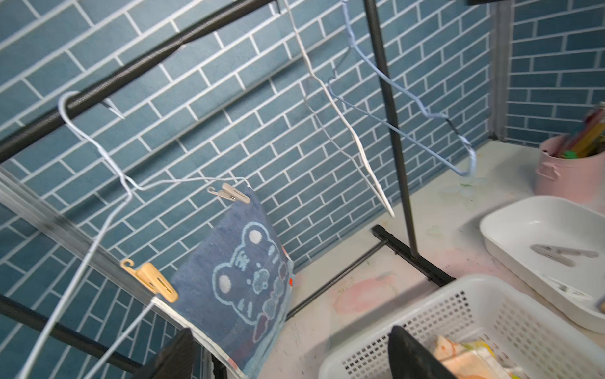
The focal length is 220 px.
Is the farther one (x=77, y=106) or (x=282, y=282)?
(x=282, y=282)

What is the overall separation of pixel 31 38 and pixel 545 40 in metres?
1.105

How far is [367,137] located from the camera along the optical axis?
66.7cm

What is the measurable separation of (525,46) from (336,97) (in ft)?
1.730

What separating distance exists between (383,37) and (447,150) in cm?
41.7

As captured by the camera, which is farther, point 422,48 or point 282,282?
point 422,48

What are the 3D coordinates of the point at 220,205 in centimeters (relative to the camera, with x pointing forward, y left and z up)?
(58.0, 22.3, -4.3)

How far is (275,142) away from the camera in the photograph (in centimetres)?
57.0

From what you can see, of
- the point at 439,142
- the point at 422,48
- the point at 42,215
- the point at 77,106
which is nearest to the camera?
the point at 77,106

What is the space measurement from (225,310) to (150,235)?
14.20 inches

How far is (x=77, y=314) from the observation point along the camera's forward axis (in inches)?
16.92

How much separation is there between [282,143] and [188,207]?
0.286 meters

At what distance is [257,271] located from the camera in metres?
0.399

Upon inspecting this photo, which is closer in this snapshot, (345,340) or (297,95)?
(345,340)

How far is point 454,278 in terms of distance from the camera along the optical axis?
48.8cm

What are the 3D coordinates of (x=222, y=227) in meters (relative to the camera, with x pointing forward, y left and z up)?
(0.364, 0.136, -0.061)

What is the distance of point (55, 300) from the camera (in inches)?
16.04

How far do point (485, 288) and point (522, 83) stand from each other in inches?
24.88

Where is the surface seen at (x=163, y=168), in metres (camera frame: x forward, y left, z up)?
(0.505, 0.327, 0.045)

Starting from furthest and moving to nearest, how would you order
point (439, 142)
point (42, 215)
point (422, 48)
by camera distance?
1. point (439, 142)
2. point (422, 48)
3. point (42, 215)

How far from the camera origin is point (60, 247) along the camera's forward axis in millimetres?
447

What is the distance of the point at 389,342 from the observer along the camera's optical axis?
0.291ft

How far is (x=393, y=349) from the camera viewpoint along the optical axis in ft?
0.275
